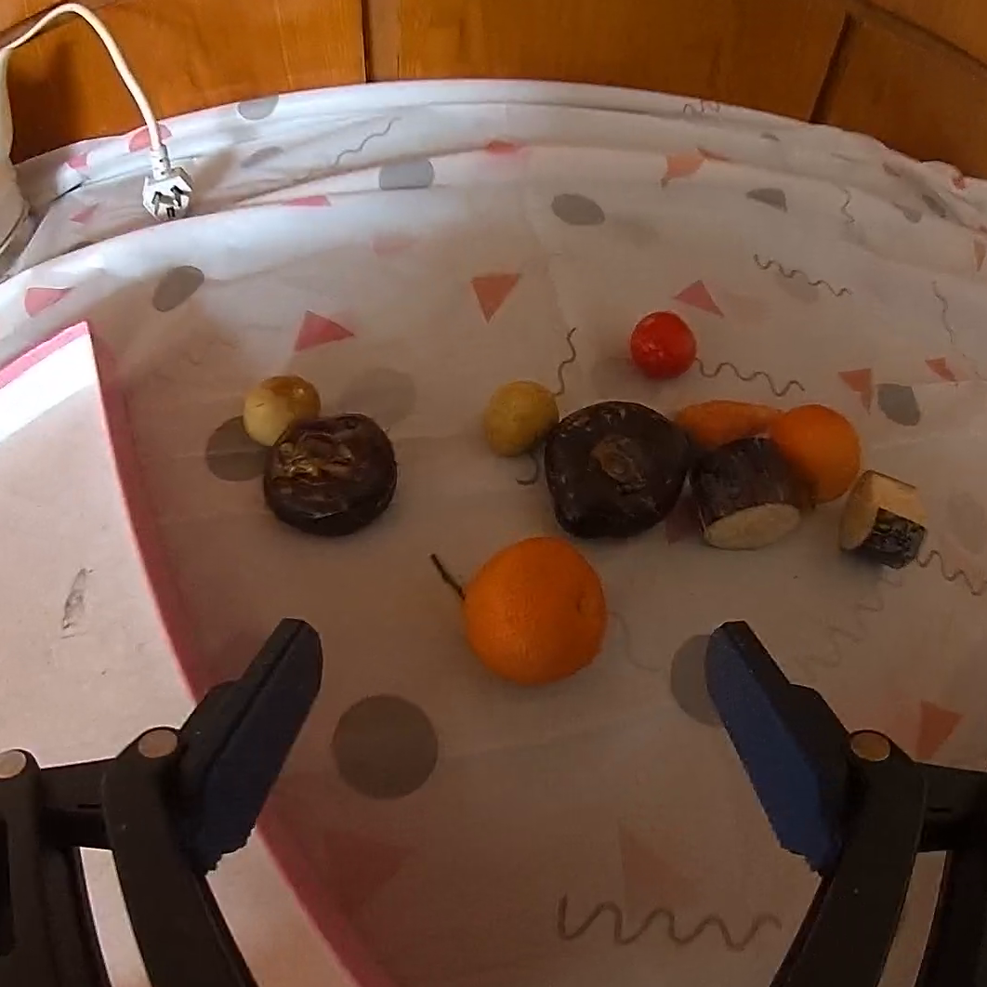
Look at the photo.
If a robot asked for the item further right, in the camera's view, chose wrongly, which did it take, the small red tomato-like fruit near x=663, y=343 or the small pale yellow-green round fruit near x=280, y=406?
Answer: The small pale yellow-green round fruit
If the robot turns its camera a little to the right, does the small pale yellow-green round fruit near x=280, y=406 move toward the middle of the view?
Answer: No
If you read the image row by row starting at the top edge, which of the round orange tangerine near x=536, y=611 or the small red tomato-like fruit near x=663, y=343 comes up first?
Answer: The small red tomato-like fruit
